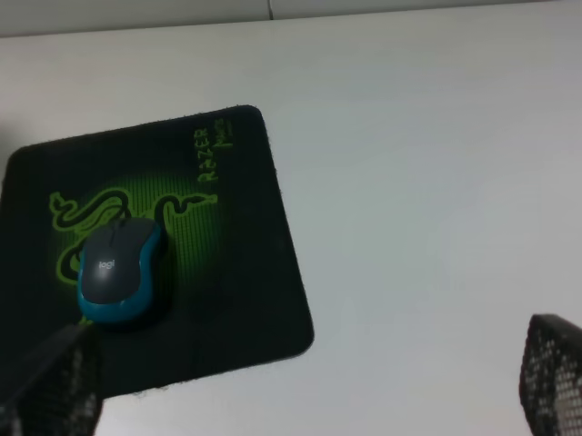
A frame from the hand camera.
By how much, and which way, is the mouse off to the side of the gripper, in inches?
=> 5.0 in left
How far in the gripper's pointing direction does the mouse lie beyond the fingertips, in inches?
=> Around 10.5 in
